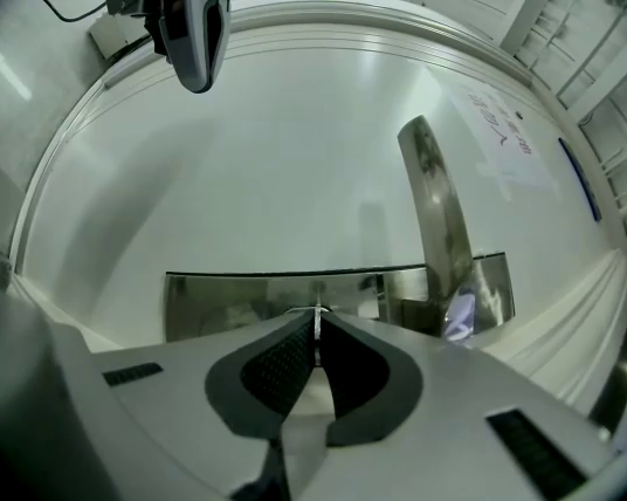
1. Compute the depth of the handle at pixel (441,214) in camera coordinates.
About 79 millimeters.
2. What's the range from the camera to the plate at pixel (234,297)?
About 134 millimeters.
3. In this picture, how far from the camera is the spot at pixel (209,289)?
About 136 millimeters.
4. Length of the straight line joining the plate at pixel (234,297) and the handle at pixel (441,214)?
About 151 millimeters.
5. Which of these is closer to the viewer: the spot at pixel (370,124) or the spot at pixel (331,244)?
The spot at pixel (331,244).
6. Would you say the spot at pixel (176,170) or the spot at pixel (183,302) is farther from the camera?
The spot at pixel (176,170).
